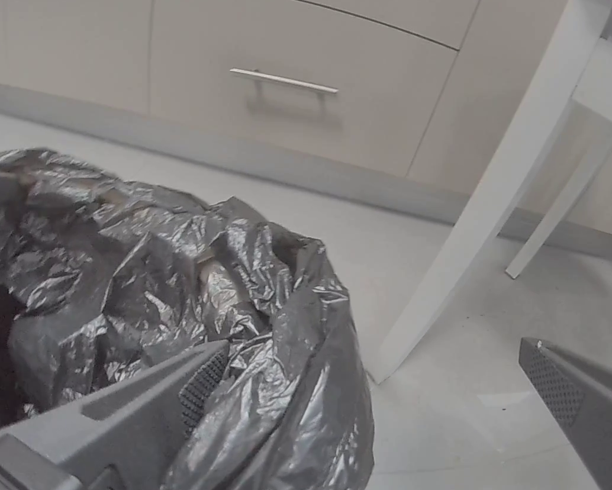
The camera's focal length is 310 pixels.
Q1. For the log: distance between point (579, 322) and point (518, 432)?
(A) 69 centimeters
(B) 31 centimeters
(C) 14 centimeters
A1. B

Q2. whats closer to the camera point (579, 322) or point (382, 353)
(A) point (382, 353)
(B) point (579, 322)
A2. A

Q3. For this image, determine the depth of point (544, 373).
(A) 3 centimeters
(B) 7 centimeters
A3. B

Q4. Let me know the depth of point (216, 132).
(A) 71 centimeters
(B) 48 centimeters
(C) 32 centimeters
A4. B

Q5. In this picture, how far from the camera is point (385, 353)?
(A) 61 centimeters
(B) 17 centimeters
(C) 33 centimeters
(D) 114 centimeters
A5. C

Q6. What's the depth of point (518, 432) in this frame?
(A) 15 centimeters
(B) 31 centimeters
A6. B

Q7. I need to know: is point (487, 325) over 20 centimeters from the camera?
(A) Yes
(B) No
A7. A

